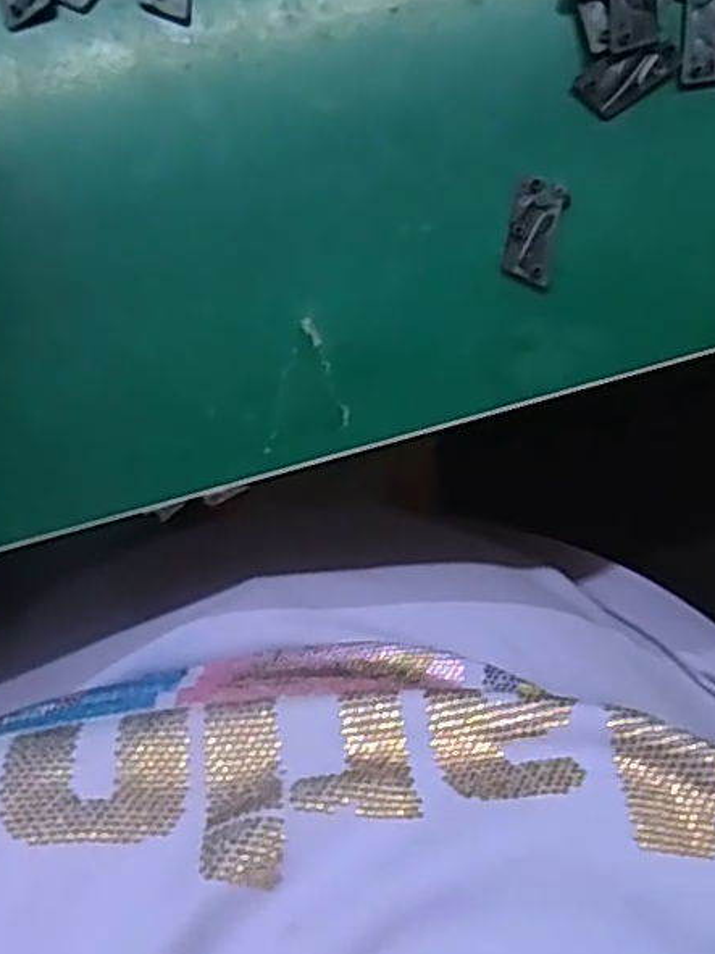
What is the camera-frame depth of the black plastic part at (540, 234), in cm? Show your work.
Opposite edges: (547, 180), (520, 283)
Physical size across the view: about 3.5 cm
Size in pixels = sqrt((547 - 520)^2 + (283 - 180)^2) = 106 px
Focal length: about 920 px
Depth = focal length * physical size / size in pixels = 920 * 3.5 / 106 = 30.4 cm
